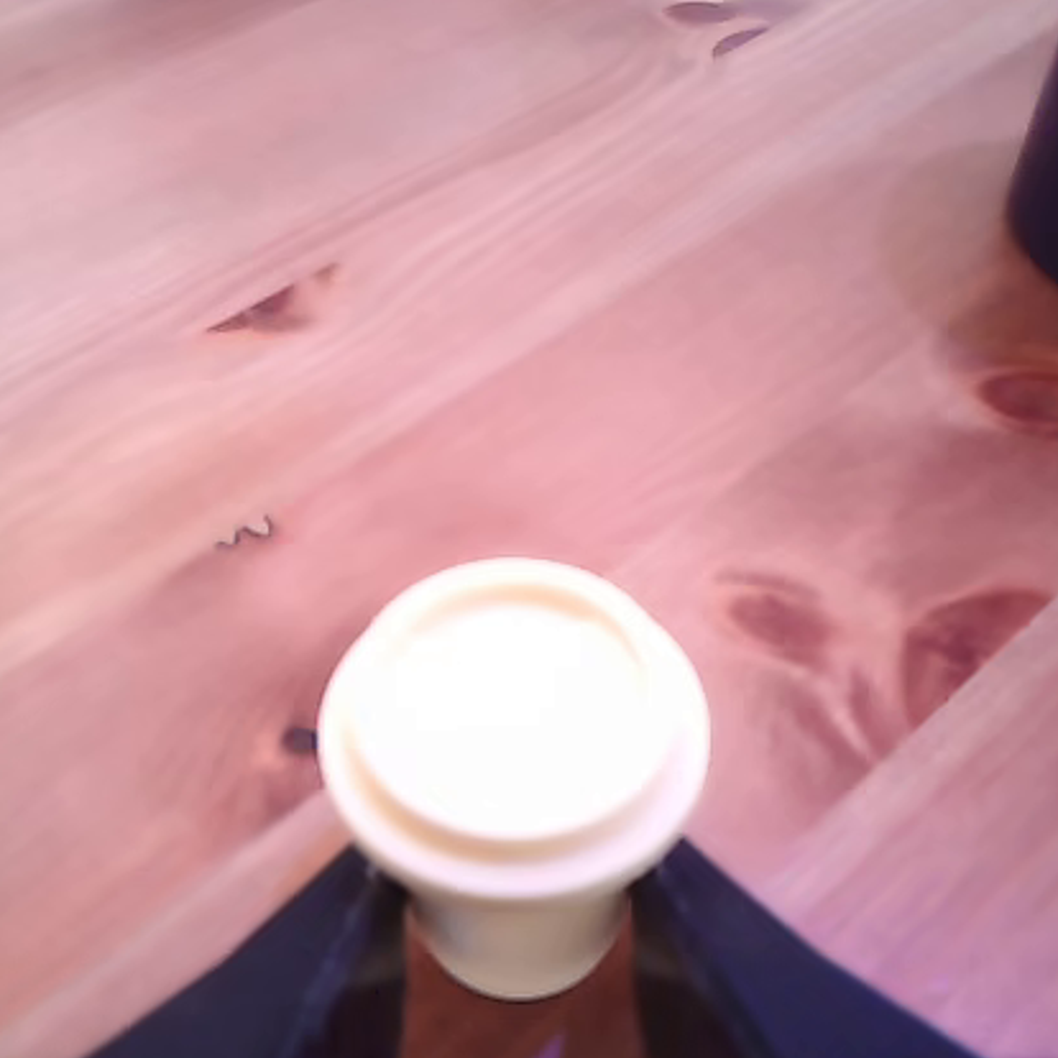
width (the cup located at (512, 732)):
3.3 centimetres
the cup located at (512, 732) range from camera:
10.3 centimetres
